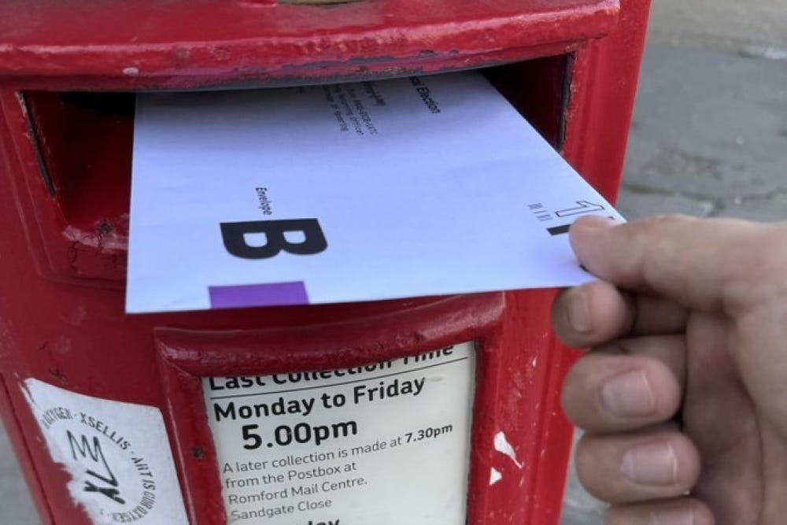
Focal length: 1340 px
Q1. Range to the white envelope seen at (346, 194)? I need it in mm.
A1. ~476 mm

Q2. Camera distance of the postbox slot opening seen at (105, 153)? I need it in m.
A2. ~0.565 m

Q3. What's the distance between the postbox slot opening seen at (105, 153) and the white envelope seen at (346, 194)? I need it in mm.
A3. ~139 mm

